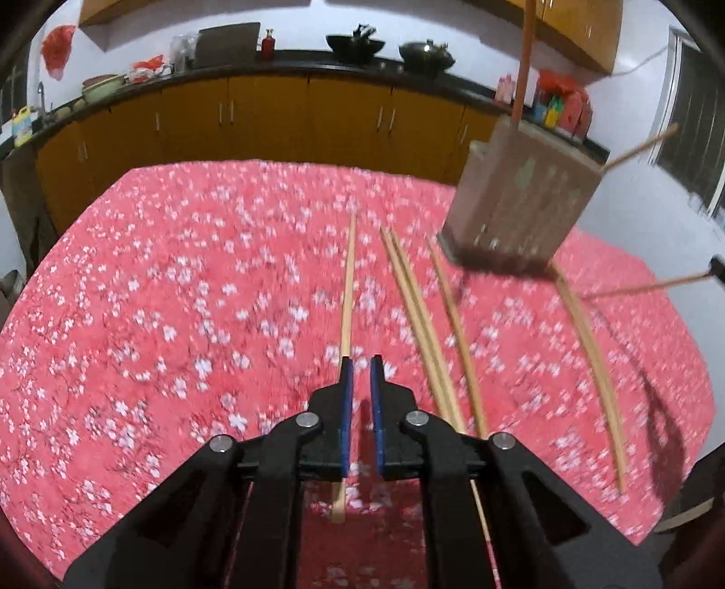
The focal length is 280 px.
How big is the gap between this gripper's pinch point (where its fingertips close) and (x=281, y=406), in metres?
0.052

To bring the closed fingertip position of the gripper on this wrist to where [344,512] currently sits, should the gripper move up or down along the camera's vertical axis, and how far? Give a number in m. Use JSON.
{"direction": "down", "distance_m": 0.071}

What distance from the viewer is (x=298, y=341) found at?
17.1 centimetres

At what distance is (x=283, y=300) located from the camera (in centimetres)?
19.2

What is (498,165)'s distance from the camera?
17.9 centimetres

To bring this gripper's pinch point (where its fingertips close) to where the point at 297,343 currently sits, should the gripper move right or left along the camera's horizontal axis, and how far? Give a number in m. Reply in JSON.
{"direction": "left", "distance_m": 0.040}

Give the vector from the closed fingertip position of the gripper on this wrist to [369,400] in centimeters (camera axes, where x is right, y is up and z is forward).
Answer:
(0.5, -2.6, 2.2)

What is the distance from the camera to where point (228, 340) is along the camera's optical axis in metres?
0.162

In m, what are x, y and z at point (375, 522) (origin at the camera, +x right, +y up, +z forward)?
(0.007, -0.113, 0.104)

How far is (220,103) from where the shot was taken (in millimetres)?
954

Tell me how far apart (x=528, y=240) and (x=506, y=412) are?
6.60 inches

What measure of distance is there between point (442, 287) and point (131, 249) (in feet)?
0.950

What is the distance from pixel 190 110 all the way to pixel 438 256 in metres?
1.405

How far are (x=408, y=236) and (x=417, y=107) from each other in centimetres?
117.7

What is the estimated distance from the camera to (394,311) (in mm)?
202

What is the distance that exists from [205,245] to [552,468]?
1.063 ft

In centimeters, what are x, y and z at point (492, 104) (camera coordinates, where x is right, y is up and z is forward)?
(66.3, 95.8, 105.9)

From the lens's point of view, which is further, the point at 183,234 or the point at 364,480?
the point at 183,234

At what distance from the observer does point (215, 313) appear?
0.172 meters

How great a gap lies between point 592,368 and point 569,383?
4.8cm

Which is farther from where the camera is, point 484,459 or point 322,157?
point 322,157

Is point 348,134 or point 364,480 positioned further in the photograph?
point 348,134

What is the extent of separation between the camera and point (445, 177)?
4.526 feet

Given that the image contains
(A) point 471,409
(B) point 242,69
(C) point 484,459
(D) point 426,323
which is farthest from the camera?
(B) point 242,69

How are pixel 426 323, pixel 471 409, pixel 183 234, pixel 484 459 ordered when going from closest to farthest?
1. pixel 484 459
2. pixel 471 409
3. pixel 426 323
4. pixel 183 234

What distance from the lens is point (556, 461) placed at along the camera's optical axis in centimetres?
13.1

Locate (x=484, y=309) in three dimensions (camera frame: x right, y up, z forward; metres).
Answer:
(0.104, -0.012, 0.220)
